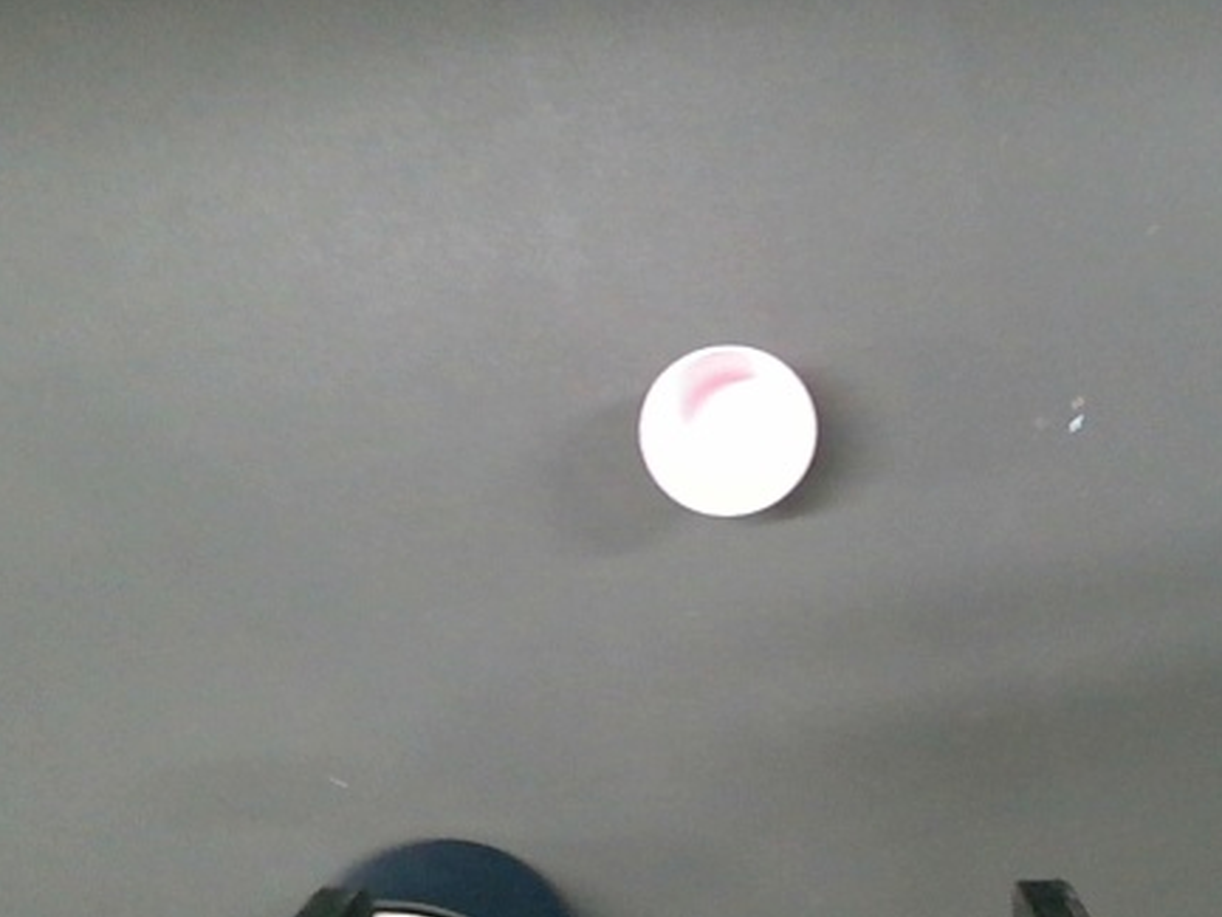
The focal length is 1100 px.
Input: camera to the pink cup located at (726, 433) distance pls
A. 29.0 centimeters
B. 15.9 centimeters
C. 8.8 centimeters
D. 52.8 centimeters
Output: D
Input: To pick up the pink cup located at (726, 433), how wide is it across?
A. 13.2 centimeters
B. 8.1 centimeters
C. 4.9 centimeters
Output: B
